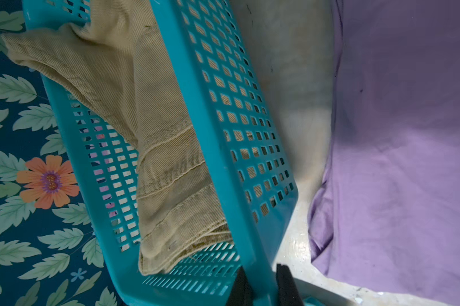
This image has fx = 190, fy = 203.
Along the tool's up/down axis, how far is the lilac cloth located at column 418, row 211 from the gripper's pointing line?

up 3 mm

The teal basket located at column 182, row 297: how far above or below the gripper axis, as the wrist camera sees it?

down 60 mm

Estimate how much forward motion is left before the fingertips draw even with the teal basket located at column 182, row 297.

about 28 mm

